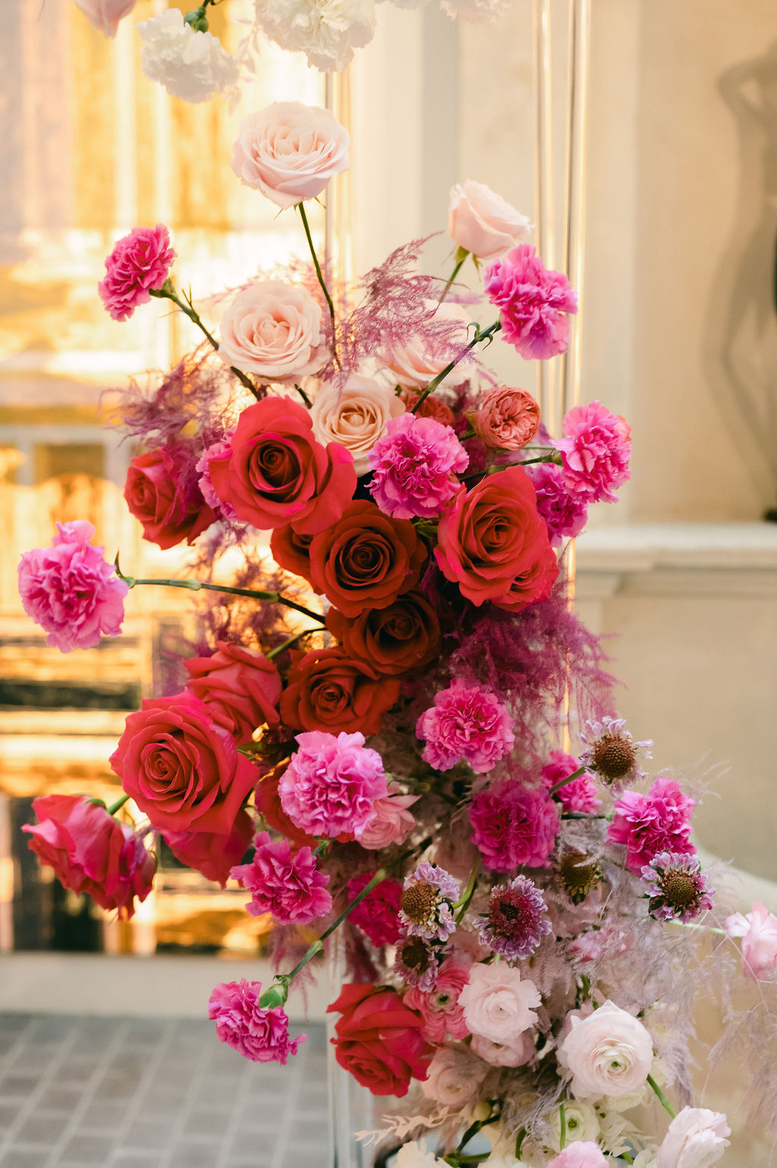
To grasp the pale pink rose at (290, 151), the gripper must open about 6.5cm.
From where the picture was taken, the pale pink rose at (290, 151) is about 78.4cm away.
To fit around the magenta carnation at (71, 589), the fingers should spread 7.1cm.
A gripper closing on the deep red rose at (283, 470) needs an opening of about 7.0cm.
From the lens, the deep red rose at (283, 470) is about 76.1cm away.
